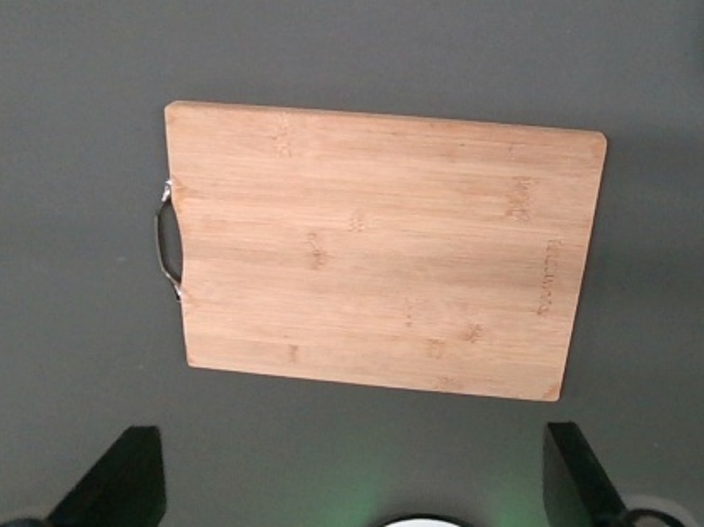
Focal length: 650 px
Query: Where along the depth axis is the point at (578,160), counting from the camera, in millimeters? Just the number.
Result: 466
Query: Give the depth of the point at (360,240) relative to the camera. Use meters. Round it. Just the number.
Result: 0.52
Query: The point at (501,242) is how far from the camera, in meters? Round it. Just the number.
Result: 0.50
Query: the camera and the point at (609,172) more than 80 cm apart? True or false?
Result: False
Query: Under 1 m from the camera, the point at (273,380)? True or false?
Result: True
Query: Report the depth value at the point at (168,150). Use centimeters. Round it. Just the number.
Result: 51
